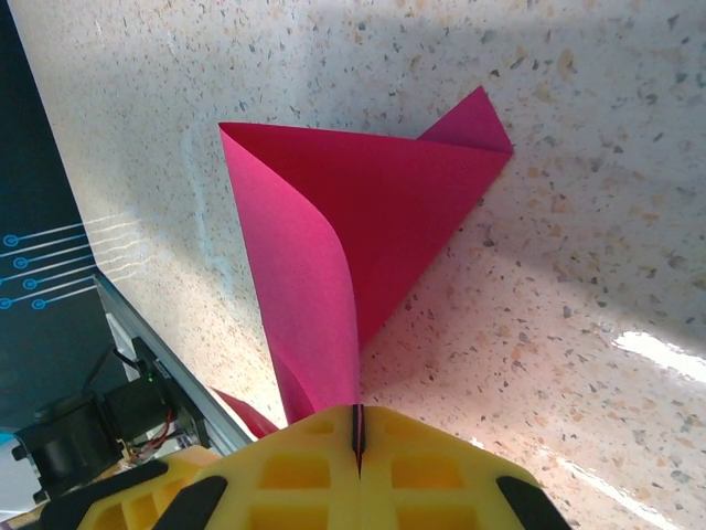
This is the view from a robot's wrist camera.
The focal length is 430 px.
1. Shift needed to aim at the paper at [346, 214], excluding any forward motion in millimetres?
left: 3 mm, up: 38 mm
2. What's the approach distance from the fingertips to the paper at [346, 214] in millimetres?
approx. 31 mm
